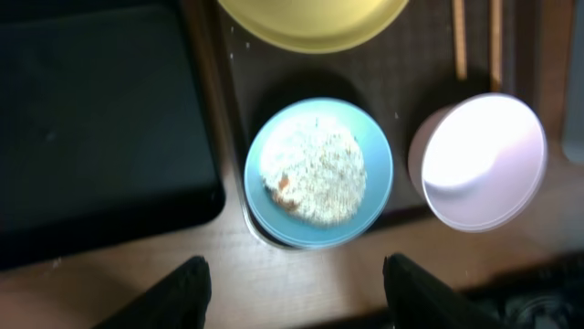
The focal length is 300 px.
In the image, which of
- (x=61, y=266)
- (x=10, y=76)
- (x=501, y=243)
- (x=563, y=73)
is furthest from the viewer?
(x=501, y=243)

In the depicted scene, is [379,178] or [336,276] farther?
[336,276]

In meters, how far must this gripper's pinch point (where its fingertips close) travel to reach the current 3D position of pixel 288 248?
0.20

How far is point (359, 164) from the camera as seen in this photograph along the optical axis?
0.27 m

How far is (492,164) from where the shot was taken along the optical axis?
29.5 centimetres

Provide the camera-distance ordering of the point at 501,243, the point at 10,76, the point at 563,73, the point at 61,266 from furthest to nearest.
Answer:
the point at 501,243 > the point at 563,73 > the point at 61,266 > the point at 10,76

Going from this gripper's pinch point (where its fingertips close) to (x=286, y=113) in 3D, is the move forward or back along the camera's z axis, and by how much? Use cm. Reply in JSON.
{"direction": "forward", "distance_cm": 12.7}

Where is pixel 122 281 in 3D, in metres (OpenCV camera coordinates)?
(-0.161, 0.110, 0.276)

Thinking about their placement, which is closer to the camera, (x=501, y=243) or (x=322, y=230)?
(x=322, y=230)

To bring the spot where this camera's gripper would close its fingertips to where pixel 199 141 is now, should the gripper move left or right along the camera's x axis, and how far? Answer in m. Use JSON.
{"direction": "left", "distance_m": 0.081}

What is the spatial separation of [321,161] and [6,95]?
255 millimetres

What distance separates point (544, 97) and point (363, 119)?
0.721 ft

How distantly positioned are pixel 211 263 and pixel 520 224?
344mm

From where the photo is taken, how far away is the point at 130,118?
24.4cm

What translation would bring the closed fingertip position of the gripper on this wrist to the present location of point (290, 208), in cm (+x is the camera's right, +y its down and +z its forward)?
(-0.2, 0.6, 17.4)

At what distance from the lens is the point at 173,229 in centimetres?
26.9

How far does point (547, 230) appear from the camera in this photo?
34.4 cm

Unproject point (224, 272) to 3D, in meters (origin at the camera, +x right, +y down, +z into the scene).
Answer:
(-0.069, 0.106, 0.291)

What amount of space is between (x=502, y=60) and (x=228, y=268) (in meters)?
0.33

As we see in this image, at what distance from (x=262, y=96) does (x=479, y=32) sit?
212mm

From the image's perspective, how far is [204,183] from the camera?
0.27m

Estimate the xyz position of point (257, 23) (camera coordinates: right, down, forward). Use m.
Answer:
(-0.030, -0.115, 0.240)

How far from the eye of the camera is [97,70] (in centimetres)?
23.3

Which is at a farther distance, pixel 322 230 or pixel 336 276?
pixel 336 276

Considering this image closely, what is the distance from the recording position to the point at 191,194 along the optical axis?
0.873 feet

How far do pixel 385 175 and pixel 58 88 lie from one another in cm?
27.2

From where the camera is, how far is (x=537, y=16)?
0.28 metres
